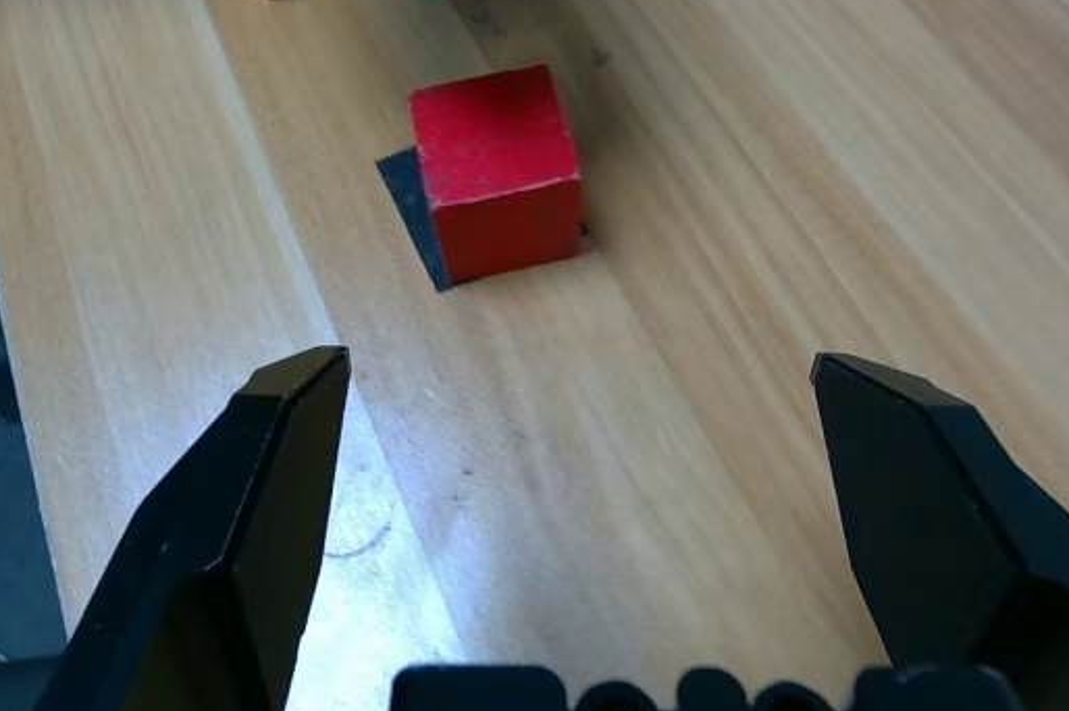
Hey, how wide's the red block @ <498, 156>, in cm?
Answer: 4.1 cm
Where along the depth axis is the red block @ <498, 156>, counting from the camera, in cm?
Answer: 21.5 cm
